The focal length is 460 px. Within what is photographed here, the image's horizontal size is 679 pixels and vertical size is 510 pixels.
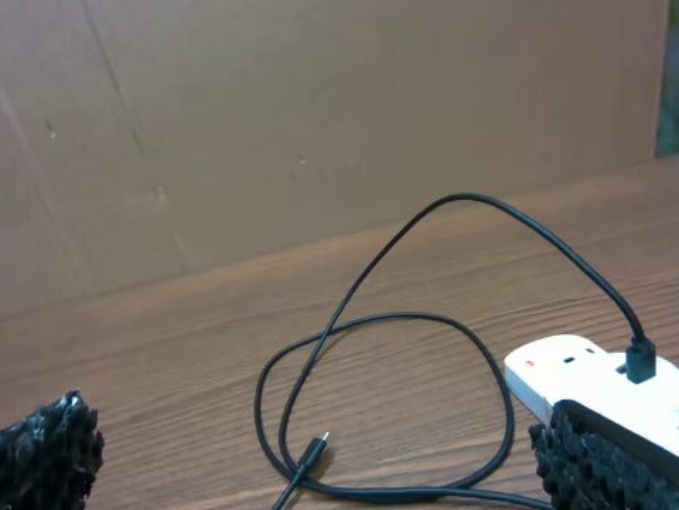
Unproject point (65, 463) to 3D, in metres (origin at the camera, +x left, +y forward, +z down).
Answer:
(0.049, 0.081, 0.038)

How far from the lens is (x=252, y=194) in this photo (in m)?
0.609

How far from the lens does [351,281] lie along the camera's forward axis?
52.5 centimetres

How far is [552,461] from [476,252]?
441mm

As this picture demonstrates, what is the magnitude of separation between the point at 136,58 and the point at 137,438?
0.421m

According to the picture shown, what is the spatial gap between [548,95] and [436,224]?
0.218 m

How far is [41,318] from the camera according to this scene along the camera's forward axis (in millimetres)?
617

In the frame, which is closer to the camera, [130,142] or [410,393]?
[410,393]

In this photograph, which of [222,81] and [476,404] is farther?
[222,81]

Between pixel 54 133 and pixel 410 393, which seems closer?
pixel 410 393

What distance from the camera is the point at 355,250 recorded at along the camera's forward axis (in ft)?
1.952

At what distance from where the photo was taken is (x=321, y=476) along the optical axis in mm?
303

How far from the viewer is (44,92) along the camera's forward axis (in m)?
0.535

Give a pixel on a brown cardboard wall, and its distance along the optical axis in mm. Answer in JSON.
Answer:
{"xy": [234, 129], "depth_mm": 574}

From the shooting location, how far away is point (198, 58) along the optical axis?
1.762ft

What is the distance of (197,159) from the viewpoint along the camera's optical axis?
585 millimetres

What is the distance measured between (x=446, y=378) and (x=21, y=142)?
22.38 inches

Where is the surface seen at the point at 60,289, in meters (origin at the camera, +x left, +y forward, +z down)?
(0.396, 0.636, 0.049)
